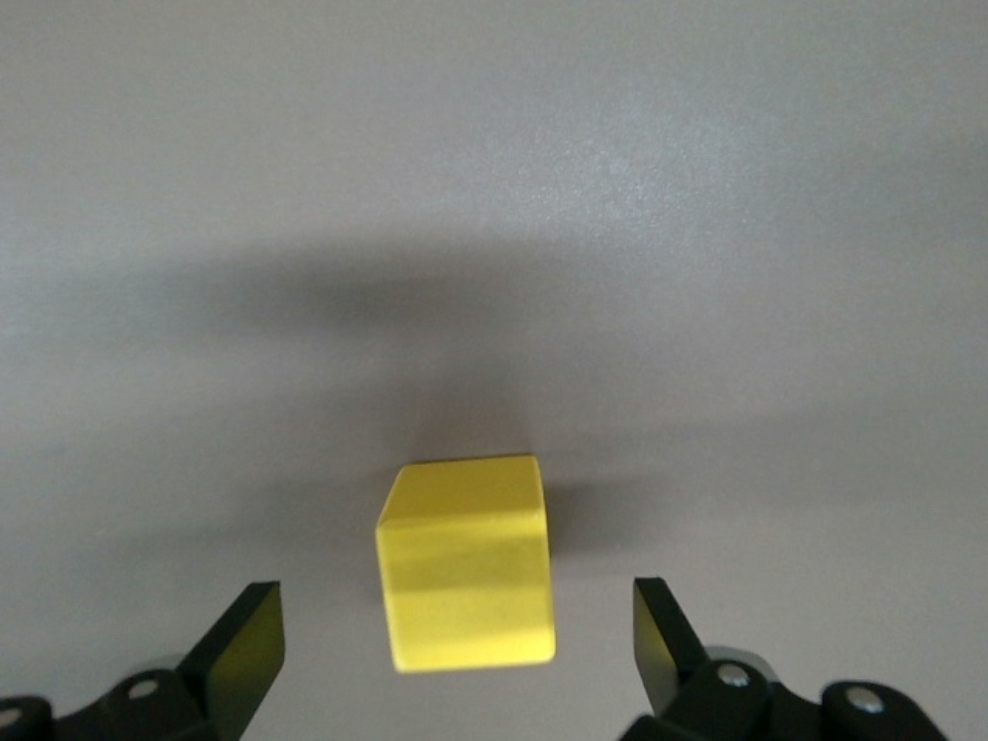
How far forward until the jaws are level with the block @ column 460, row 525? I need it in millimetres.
Approx. 9 millimetres
